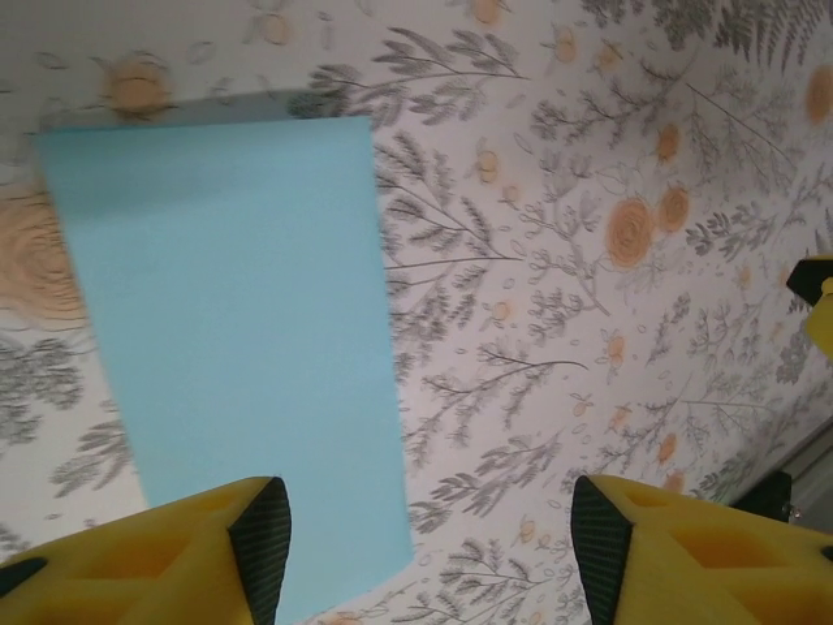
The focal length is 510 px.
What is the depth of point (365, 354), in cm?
21.0
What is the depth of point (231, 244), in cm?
17.4
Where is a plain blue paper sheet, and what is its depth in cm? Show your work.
Location: (224, 241)
Edges: (110, 383), (391, 355)
Span in pixels = sqrt((391 - 110)**2 + (383 - 355)**2) = 282 px
True span ~ 10.3 cm
Distance from the camera = focal length * true span / span in pixels = 510 * 10.3 / 282 = 18.6 cm
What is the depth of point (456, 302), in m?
0.229
